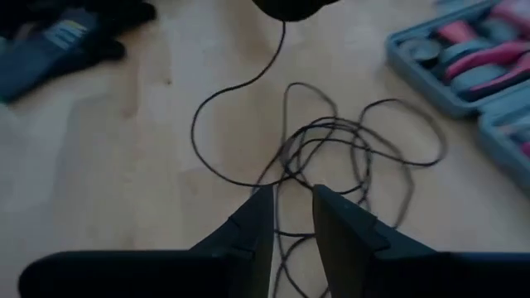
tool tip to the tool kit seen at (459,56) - 27.3 centimetres
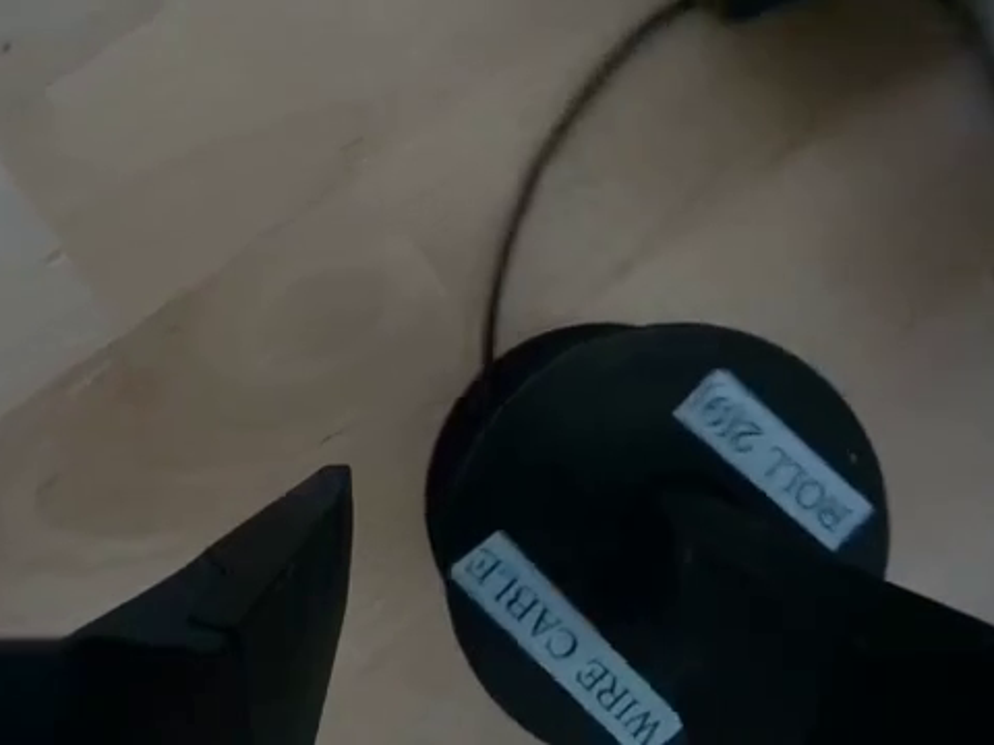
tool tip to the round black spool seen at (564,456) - 2.1 centimetres
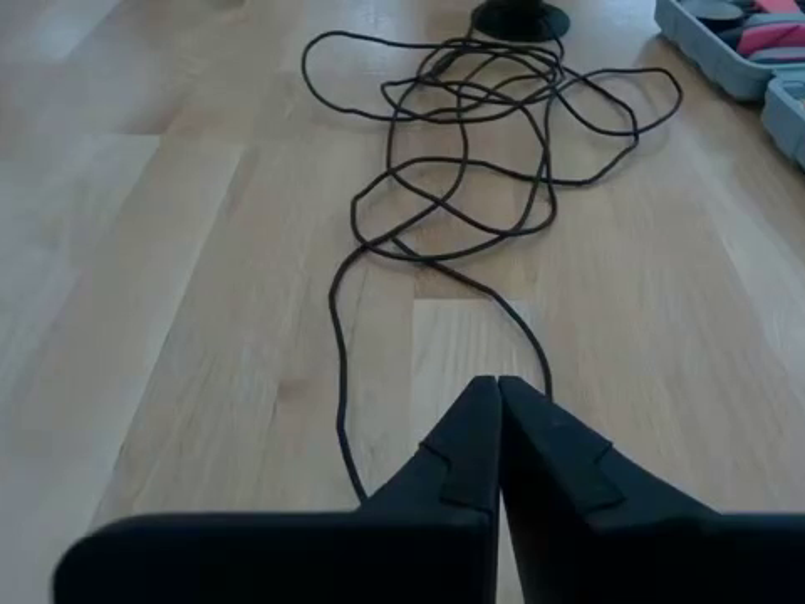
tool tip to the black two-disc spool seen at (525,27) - 31.9 centimetres
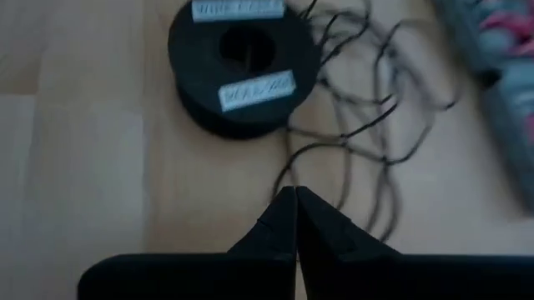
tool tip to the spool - 6.6 centimetres
